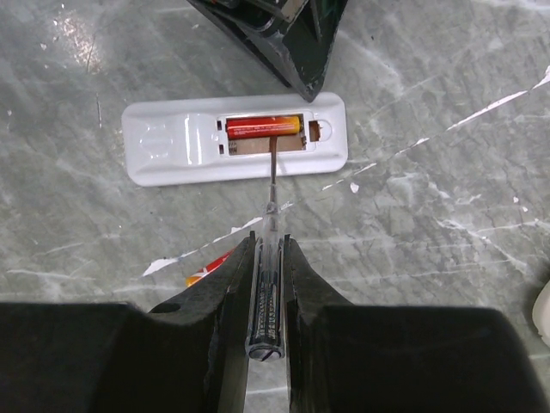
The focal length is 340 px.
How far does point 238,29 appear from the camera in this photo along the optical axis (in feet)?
0.52

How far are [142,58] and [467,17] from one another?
0.696ft

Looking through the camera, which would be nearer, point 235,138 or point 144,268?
point 235,138

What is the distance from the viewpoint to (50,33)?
197mm

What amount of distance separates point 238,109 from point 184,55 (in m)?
0.05

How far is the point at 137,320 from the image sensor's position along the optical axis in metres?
0.04

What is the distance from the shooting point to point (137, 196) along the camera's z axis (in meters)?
0.21

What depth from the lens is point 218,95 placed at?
21.1cm

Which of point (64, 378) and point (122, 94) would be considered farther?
point (122, 94)

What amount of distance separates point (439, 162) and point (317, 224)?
0.10 m

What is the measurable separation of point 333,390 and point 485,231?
256 mm

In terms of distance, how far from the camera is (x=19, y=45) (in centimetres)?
19.6

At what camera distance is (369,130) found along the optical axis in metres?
0.22

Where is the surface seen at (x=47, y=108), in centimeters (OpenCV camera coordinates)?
(-14.1, -5.8, 20.2)

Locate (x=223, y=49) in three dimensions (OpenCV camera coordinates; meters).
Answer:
(-0.036, -0.096, 0.208)

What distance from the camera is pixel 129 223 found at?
0.708 ft

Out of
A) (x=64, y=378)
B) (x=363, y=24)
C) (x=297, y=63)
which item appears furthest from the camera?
(x=363, y=24)
